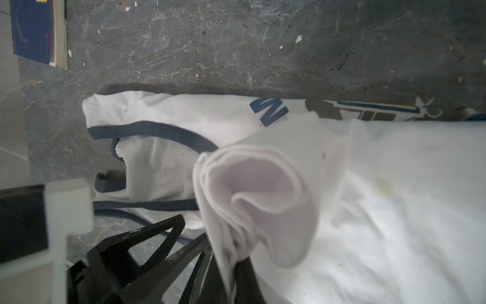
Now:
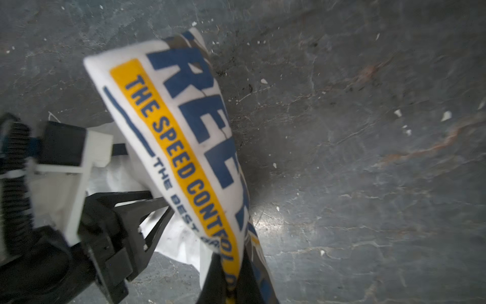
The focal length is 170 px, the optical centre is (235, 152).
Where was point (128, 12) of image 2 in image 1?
out of view
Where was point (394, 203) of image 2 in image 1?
out of view
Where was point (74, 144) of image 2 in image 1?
moved
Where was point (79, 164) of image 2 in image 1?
moved
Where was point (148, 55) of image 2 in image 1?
moved
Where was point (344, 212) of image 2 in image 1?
out of view
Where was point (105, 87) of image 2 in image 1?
moved
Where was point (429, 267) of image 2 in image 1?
out of view
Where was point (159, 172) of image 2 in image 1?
moved
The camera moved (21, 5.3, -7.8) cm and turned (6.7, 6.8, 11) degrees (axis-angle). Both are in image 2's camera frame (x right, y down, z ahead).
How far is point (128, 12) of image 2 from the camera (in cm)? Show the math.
In image 1: out of view, so can't triangulate
Depth by eye ~ 24.3 cm
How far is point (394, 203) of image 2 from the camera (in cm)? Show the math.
In image 1: out of view, so can't triangulate
Depth by eye ~ 20.5 cm
